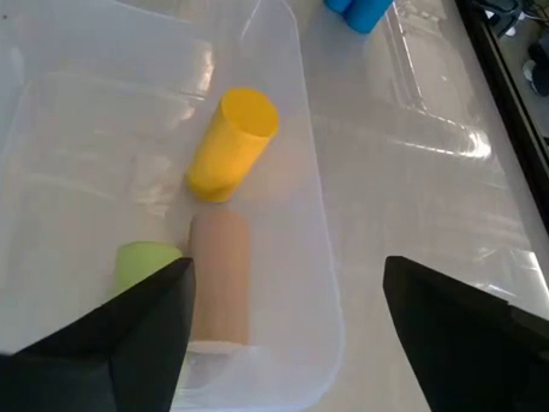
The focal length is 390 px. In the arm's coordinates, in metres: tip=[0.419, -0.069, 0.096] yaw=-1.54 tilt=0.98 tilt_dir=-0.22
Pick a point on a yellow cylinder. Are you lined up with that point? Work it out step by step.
Yellow cylinder: at (231, 143)
Where the gripper would land, going straight down: (221, 341)
Offset right in the image ~ -0.006 m (measured in the arm's xy plane; from this camera angle, the point appears right of the landing spot)
Offset up in the image ~ 0.083 m
Image right, in the arm's axes = (cos(yaw), sin(yaw)) = (cos(-1.54), sin(-1.54)) = (0.031, -1.000)
Image up, in the arm's axes = (-sin(yaw), cos(yaw)) = (1.000, 0.031)
Move = offset right * image right + offset up * image up = -0.006 * (0.031, -1.000) + 0.083 * (1.000, 0.031) = (0.083, 0.009) m
Target = tip + move = (0.419, -0.069) + (0.083, 0.009) = (0.502, -0.060) m
Length of the move = sqrt(0.083**2 + 0.009**2) = 0.083 m
Lined up (within 0.02 m)? 0.083 >= 0.02, so no
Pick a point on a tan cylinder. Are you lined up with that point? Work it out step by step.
Tan cylinder: at (219, 279)
Where the gripper would land, going straight down: (221, 341)
Offset right in the image ~ -0.002 m
Offset up in the image ~ 0.027 m
Image right, in the arm's axes = (cos(yaw), sin(yaw)) = (cos(-1.54), sin(-1.54)) = (0.031, -1.000)
Image up, in the arm's axes = (-sin(yaw), cos(yaw)) = (1.000, 0.031)
Move = offset right * image right + offset up * image up = -0.002 * (0.031, -1.000) + 0.027 * (1.000, 0.031) = (0.027, 0.003) m
Target = tip + move = (0.419, -0.069) + (0.027, 0.003) = (0.446, -0.066) m
Length of the move = sqrt(0.027**2 + 0.003**2) = 0.027 m
Lined up (within 0.02 m)? 0.027 >= 0.02, so no
